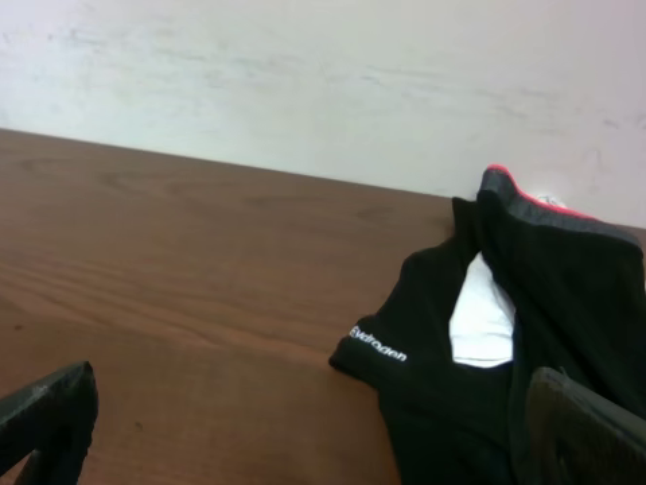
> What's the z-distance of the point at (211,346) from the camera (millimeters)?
325 millimeters
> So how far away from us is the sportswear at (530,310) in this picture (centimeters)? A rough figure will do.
35 centimeters
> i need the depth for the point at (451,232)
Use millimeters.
524 millimeters
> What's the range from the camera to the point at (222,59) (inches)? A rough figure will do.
22 inches
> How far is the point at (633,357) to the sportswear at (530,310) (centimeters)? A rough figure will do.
7 centimeters
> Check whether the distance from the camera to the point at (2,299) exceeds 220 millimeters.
yes
